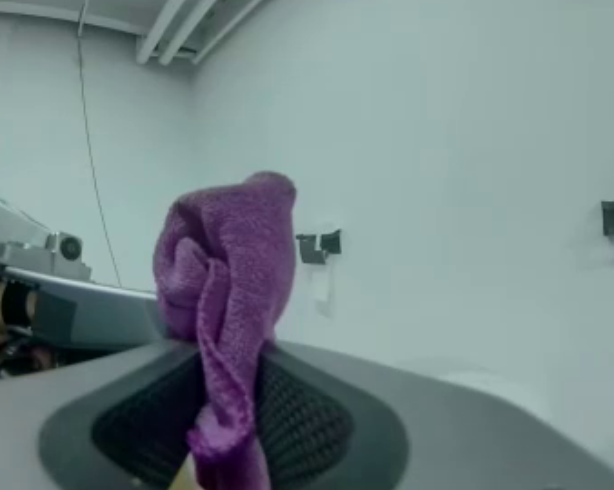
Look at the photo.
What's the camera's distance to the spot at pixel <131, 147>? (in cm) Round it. 154 cm or so.
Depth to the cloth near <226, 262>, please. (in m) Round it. Looks like 0.10 m.
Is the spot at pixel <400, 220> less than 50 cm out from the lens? No
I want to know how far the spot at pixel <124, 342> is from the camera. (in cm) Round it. Roughly 10 cm.
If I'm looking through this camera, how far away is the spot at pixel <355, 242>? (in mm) Depth: 1234 mm.
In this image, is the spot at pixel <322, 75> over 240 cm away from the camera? No
